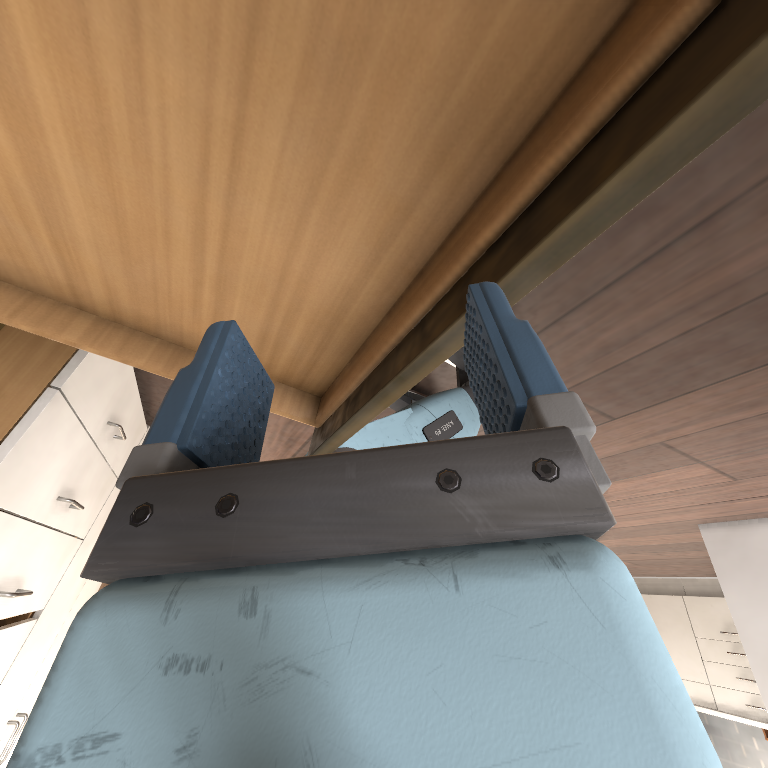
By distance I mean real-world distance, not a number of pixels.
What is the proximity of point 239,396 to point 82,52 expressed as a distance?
19.8cm

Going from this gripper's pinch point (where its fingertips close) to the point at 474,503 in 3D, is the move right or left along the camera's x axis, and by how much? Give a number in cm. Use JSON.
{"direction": "right", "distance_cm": 2.6}

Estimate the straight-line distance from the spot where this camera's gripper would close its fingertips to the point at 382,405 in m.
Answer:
0.151

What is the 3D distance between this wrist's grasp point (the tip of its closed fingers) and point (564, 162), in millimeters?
118

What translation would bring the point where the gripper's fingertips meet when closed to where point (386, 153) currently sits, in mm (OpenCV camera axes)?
(11, -109, 51)

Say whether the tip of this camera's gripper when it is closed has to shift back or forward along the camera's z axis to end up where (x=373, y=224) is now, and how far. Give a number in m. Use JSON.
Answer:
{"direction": "forward", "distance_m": 0.086}

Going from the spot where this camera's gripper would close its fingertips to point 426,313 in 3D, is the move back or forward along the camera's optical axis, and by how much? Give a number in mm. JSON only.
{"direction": "forward", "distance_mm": 97}

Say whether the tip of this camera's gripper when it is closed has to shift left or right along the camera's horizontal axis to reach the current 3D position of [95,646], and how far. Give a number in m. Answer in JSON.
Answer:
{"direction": "left", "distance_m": 0.035}

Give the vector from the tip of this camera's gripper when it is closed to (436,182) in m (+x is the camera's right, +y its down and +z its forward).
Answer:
(0.040, -0.099, 0.060)

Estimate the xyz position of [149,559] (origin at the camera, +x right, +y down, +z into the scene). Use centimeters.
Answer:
(-4.3, 3.2, 6.0)

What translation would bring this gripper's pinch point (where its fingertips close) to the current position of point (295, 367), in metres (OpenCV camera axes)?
(-0.087, -0.001, 0.235)

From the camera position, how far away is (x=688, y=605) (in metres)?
2.821

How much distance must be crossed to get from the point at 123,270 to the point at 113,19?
0.570 feet

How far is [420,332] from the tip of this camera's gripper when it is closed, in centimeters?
10.5

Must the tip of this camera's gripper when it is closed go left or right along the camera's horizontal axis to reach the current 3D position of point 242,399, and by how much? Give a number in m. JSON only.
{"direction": "left", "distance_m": 0.039}

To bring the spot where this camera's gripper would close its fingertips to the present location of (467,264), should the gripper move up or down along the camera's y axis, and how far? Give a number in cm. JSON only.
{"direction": "up", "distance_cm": 5.1}

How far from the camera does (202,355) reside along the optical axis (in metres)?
0.106

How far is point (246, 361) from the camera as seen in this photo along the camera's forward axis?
0.123 m

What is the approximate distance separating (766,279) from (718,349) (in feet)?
0.630

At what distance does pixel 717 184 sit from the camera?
0.475 m
